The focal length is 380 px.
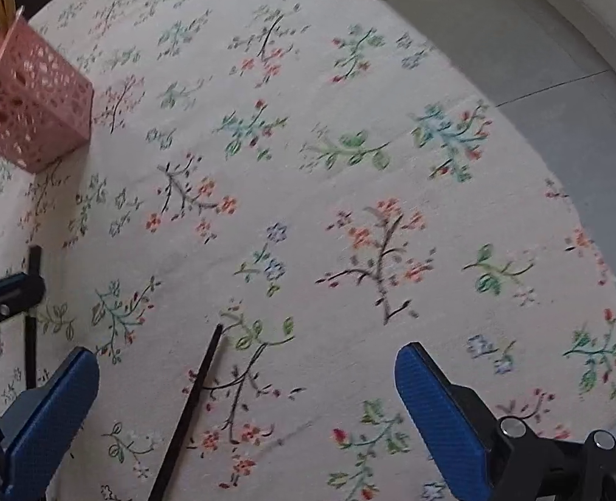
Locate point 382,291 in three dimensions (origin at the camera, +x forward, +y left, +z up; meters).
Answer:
(0.162, -0.033, -0.018)

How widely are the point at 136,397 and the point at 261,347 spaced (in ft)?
0.240

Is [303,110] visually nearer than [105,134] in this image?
Yes

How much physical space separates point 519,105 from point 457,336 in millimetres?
460

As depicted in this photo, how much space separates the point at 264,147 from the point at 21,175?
8.83 inches

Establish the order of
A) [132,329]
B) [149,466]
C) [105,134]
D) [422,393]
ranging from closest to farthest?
[422,393], [149,466], [132,329], [105,134]

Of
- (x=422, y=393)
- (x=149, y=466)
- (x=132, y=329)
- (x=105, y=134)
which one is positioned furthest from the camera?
(x=105, y=134)

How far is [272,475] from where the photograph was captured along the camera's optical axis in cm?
14.5

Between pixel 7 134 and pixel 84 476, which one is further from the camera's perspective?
pixel 7 134

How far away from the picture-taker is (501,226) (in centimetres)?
15.8

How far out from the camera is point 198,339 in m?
0.171

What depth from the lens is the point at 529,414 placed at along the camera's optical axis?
0.131 metres

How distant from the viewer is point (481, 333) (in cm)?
14.7

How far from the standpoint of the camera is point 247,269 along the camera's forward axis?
17.8cm

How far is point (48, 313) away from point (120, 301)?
6.4 cm

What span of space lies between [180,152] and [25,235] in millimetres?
144

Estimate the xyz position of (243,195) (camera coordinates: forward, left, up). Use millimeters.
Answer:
(191, 33, 28)

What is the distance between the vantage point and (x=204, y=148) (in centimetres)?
20.6

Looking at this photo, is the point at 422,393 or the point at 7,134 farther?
the point at 7,134

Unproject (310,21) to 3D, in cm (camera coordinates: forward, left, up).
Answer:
(22.2, -0.7, 15.5)

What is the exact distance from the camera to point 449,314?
0.500 feet

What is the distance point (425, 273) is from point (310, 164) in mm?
79

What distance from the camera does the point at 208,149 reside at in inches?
8.06
